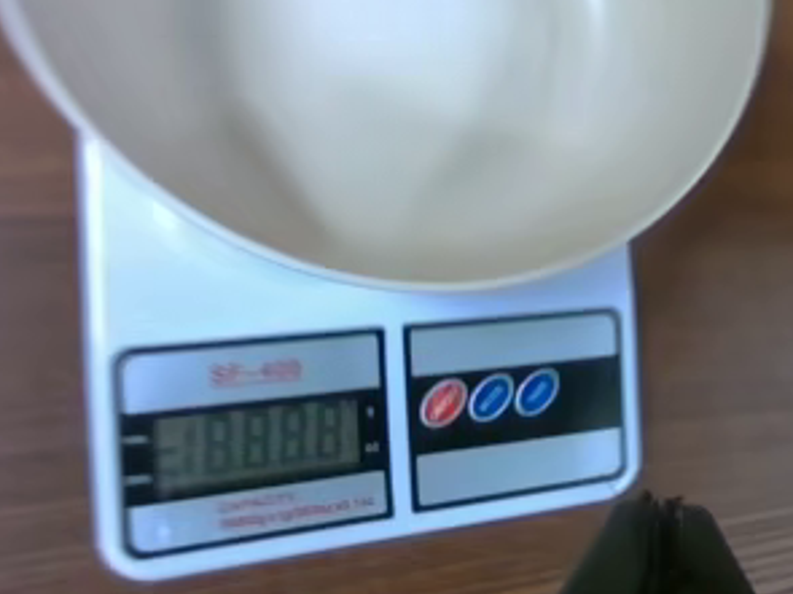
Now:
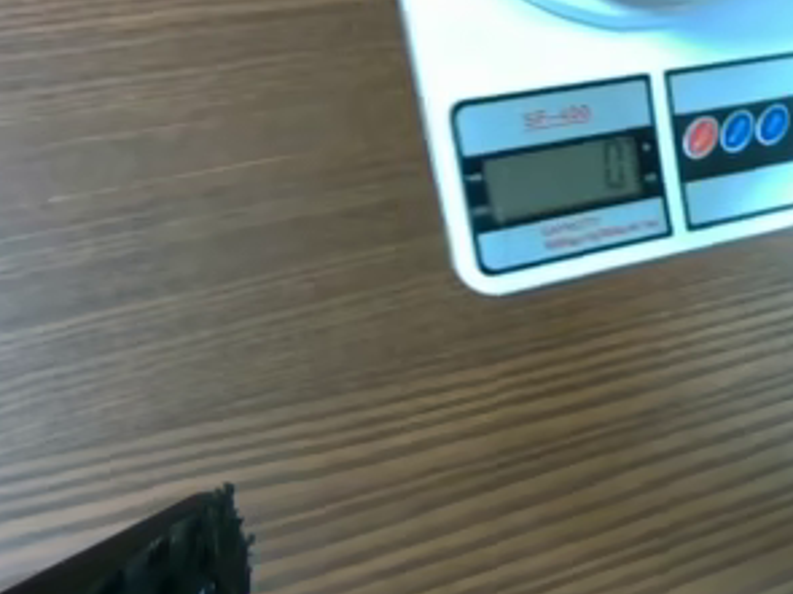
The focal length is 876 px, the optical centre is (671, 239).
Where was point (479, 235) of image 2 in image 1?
[132, 509]
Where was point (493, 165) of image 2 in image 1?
[164, 425]
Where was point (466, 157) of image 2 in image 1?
[128, 415]
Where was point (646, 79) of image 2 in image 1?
[379, 333]
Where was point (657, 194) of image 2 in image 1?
[378, 468]
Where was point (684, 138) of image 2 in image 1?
[421, 403]
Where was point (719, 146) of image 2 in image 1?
[465, 414]
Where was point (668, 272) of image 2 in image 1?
[385, 557]
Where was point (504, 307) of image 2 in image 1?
[162, 593]
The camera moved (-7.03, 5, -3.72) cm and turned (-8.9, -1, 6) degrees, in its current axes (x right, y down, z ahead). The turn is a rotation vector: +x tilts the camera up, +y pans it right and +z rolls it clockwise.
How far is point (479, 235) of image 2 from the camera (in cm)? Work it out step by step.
Same point in image 1: (132, 509)
Lens distortion: small
Corrected for the turn = (132, 509) rotated by (8.9, 1, -6) degrees = (196, 415)
Shift in x = 196 - 479 = -283 px
Pixels from centre = 196 - 671 = -475 px
Depth = (focal length * move right - pixels from centre * move ahead) / shift = (876 * (-7.03) - (-475) * (-3.72)) / (-283) = (-6158.28 - 1767) / (-283) = -7925.28 / (-283) = 28.0 cm
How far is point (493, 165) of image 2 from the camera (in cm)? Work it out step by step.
Same point in image 1: (164, 425)
Lens distortion: small
Corrected for the turn = (164, 425) rotated by (8.9, 1, -6) degrees = (211, 334)
Shift in x = 211 - 493 = -282 px
Pixels from centre = 211 - 671 = -460 px
Depth = (focal length * move right - pixels from centre * move ahead) / shift = (876 * (-7.03) - (-460) * (-3.72)) / (-282) = (-6158.28 - 1711.2) / (-282) = -7869.48 / (-282) = 27.9 cm
